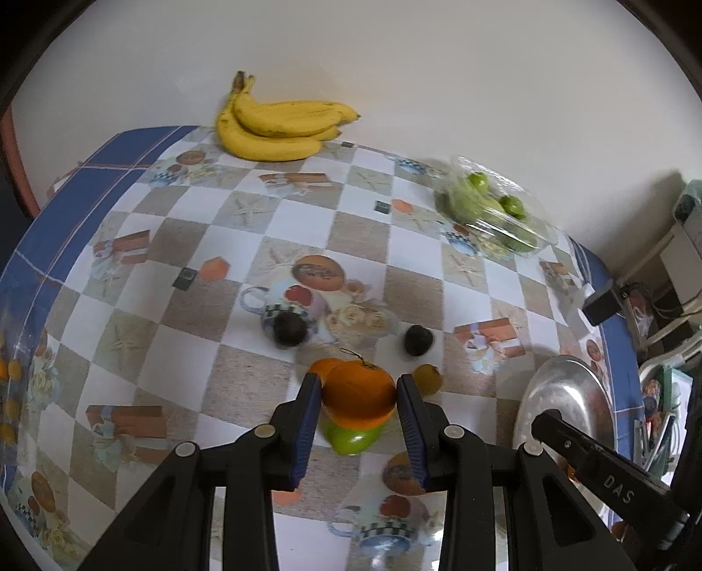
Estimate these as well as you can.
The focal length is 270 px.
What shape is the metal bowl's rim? Round
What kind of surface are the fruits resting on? They are on a table covered with a checkered, blue-bordered tablecloth printed with cups and other pictures.
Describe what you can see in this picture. Your dark gripper fingers are around an orange fruit above a table with a checkered cloth, where there are also bananas, a clear package of green produce, a metal bowl and several small round items.
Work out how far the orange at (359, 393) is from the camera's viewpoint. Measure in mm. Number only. 115
